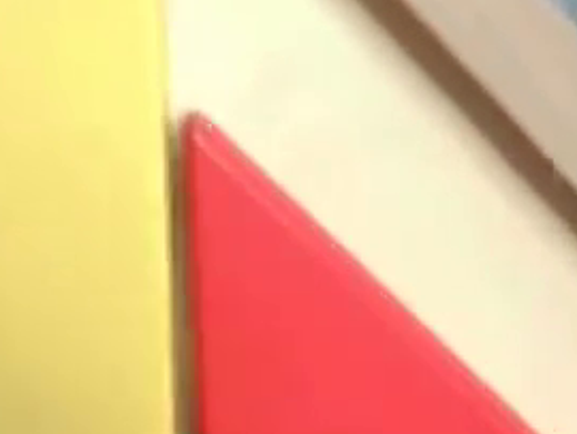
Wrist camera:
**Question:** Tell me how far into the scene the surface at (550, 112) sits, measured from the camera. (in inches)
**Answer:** 3.8 in

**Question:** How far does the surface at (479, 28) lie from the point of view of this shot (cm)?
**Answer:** 9.4 cm

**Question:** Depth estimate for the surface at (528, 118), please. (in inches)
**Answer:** 3.8 in

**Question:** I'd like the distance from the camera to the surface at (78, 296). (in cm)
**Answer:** 9.8 cm

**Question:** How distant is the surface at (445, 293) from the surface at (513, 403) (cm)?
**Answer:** 1.6 cm

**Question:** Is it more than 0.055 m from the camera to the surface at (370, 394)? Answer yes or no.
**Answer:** yes

